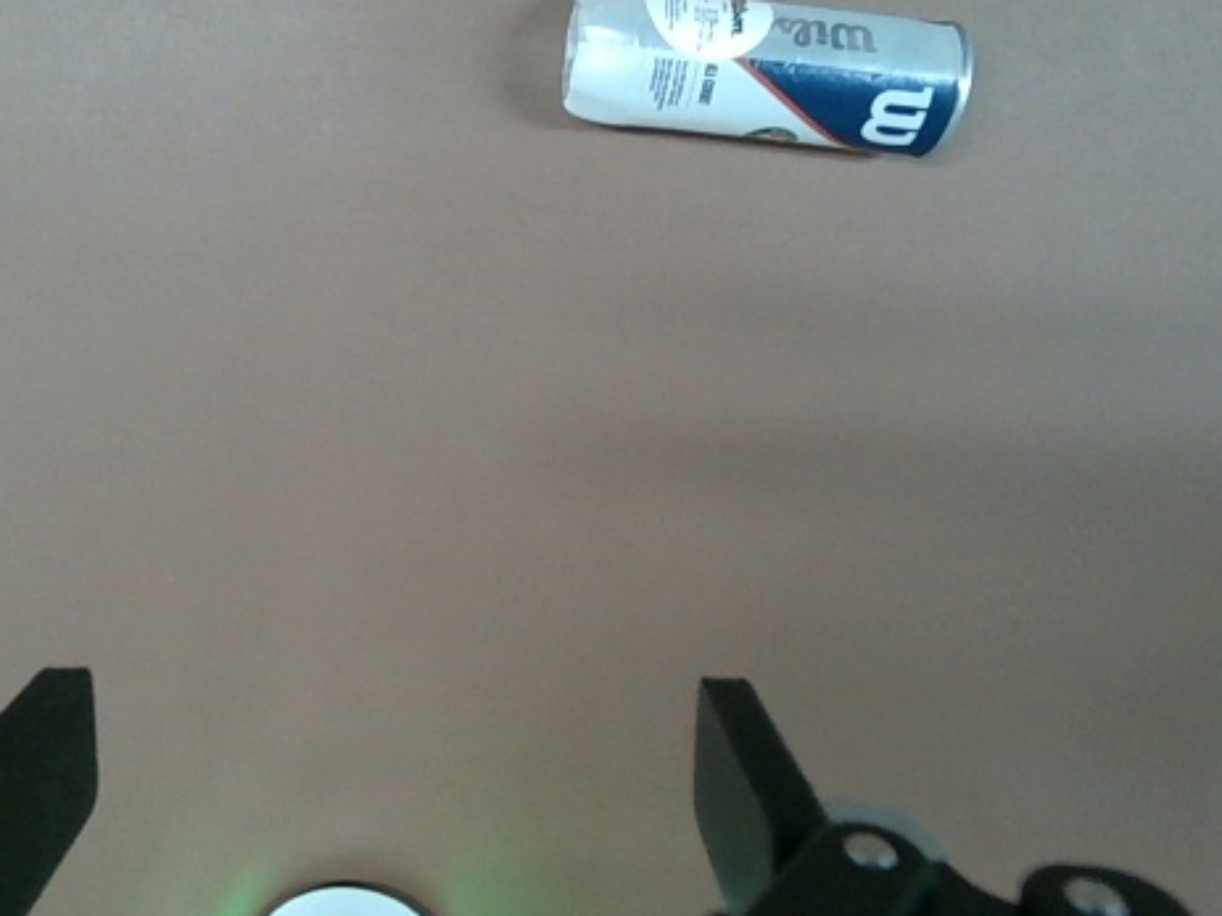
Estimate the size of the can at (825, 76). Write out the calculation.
True span ≈ 21.7 cm
Edge pixels: (565, 48), (967, 92)
Span in pixels = √((967 − 565)² + (92 − 48)²) = 404 px
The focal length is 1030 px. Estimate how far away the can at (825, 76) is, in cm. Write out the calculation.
Depth = focal length × true span / span in pixels = 1030 × 21.7 / 404 = 55.3 cm
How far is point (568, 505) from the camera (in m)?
0.667
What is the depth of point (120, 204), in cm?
63.1
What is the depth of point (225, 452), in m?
0.662
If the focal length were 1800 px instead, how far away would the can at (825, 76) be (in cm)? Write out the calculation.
Depth = focal length × true span / span in pixels = 1800 × 21.7 / 404 = 96.7 cm
